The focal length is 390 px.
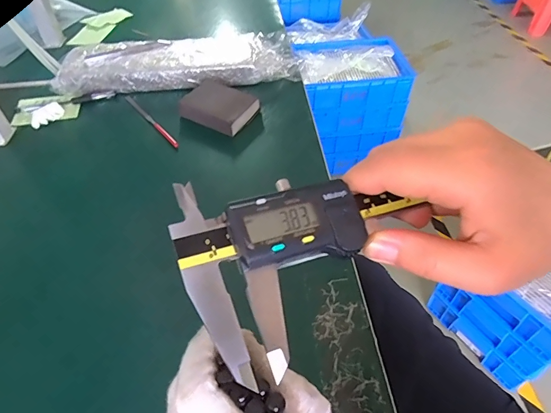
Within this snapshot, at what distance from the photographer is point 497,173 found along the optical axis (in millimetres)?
156

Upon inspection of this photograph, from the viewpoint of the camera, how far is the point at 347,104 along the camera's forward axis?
1.26 m

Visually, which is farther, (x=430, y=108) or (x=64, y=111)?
(x=430, y=108)

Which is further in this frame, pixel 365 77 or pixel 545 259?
pixel 365 77

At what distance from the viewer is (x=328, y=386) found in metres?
0.32

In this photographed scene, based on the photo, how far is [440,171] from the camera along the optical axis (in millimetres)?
162

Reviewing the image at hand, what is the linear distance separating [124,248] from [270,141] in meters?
0.32

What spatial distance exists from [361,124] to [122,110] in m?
0.89

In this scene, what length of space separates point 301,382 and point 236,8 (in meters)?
1.45

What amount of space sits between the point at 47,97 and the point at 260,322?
0.59 metres

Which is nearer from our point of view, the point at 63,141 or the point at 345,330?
the point at 345,330

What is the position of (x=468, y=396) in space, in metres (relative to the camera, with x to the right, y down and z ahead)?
(0.212, 0.210, 0.427)

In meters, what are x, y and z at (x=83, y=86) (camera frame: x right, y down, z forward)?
(-0.288, -0.181, 0.582)

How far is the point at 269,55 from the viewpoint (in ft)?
2.00

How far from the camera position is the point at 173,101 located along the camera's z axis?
2.008 ft

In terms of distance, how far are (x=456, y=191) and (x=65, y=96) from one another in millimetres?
605

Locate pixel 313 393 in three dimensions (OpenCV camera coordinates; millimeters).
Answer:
(17, 83, 171)

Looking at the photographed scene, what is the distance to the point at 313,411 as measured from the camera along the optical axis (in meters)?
0.16

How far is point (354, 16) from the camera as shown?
4.939 ft

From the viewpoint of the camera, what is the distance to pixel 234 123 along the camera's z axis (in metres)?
0.52

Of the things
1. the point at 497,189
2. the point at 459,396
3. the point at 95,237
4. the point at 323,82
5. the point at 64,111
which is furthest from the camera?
the point at 323,82

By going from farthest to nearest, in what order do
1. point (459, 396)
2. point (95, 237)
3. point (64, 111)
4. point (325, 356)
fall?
point (95, 237) > point (64, 111) > point (459, 396) > point (325, 356)

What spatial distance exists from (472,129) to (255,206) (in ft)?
0.33
